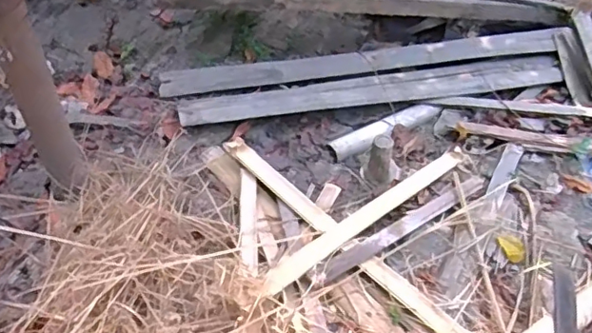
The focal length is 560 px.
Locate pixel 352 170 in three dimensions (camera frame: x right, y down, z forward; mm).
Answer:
(112, 8, 1103)

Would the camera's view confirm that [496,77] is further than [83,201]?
Yes

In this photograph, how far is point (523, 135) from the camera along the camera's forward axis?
115.8cm

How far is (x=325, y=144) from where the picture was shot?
3.751 ft

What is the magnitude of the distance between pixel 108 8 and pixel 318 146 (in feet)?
2.105

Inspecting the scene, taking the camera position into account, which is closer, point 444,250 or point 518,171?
point 444,250

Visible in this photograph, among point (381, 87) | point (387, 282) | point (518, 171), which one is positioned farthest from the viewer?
point (381, 87)

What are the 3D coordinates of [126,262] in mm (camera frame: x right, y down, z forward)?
(-247, 139, 812)

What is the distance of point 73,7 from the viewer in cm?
133.3

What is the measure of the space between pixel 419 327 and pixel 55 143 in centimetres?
66.1

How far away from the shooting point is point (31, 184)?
1037 millimetres

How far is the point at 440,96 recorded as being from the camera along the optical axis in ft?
4.000

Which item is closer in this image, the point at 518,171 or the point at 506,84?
the point at 518,171

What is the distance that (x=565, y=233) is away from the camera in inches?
39.47

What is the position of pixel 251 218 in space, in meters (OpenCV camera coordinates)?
(-0.076, 0.090, 0.966)

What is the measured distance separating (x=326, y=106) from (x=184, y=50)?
38.6 cm

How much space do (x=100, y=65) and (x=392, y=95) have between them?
0.644 metres

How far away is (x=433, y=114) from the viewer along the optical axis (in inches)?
47.33

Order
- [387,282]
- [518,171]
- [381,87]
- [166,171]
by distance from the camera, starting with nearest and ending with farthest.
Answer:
[387,282], [166,171], [518,171], [381,87]

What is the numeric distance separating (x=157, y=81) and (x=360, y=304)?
0.662 metres

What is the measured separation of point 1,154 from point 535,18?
4.015ft

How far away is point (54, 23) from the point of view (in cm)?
129.5

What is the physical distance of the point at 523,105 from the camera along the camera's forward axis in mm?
1234
